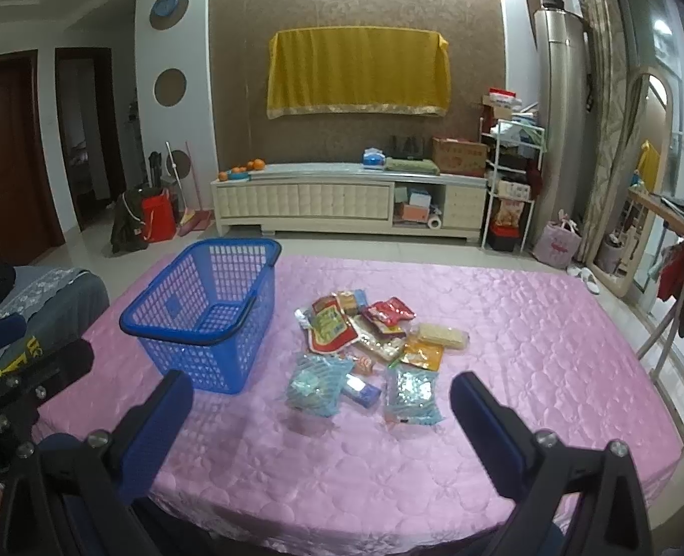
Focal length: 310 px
Could you work out the distance between the surface at 353,209 and the blue basket at 205,315? Give it in centimetres. Roughly is fine. Answer in a sentence. I'd say 137cm.
In terms of distance from the camera, by what margin does the surface at 199,220 exceed the blue basket at 205,315? Give it in centimetres. Roughly is fine. Answer in a sentence. The gap is 156cm.
checking depth order, the surface at 353,209 or the surface at 391,513 nearer the camera? Answer in a sentence. The surface at 391,513 is the nearer one.
